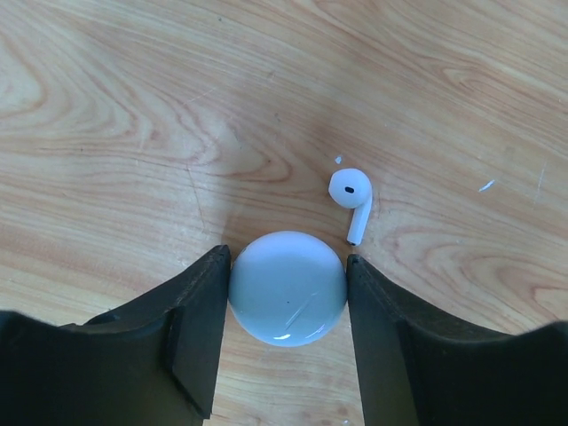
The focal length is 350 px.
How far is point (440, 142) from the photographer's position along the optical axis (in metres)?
0.140

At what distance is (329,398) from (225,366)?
0.055m

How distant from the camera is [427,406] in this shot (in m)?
0.065

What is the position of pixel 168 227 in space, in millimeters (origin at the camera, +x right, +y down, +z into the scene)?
(-52, 5, 148)

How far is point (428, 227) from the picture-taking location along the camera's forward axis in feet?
0.492

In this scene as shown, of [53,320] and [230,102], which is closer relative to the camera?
[230,102]

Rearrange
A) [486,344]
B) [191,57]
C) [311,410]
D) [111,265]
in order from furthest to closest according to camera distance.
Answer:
[311,410] > [111,265] > [191,57] > [486,344]

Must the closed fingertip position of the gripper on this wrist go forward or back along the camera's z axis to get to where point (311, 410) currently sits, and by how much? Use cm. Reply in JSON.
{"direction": "forward", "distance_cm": 2.6}

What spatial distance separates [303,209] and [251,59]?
0.062 metres

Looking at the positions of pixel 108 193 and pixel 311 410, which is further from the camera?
pixel 311 410

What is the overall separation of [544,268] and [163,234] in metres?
0.171

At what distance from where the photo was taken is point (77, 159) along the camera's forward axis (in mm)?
140

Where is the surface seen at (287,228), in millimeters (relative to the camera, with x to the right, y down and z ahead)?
(-1, 5, 149)

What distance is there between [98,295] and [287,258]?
9.1 cm

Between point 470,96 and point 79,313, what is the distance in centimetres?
19.4

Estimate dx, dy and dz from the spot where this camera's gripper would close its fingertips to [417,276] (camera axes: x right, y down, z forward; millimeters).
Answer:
(59, 9, 7)

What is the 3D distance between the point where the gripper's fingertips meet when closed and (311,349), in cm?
4.9

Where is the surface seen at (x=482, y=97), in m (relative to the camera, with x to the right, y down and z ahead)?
(0.076, -0.047, 0.136)

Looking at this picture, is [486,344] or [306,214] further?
[306,214]

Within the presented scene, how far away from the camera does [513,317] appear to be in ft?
0.533

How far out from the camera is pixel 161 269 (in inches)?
6.04

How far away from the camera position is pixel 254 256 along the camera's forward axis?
137 mm

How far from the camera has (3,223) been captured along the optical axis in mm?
147

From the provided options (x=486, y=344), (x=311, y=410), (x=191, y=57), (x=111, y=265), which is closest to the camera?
(x=486, y=344)

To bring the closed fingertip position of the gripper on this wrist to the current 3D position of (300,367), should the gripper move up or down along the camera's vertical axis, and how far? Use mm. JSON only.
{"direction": "down", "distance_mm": 55}

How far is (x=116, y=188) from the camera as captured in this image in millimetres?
144

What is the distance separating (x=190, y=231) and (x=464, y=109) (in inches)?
4.85
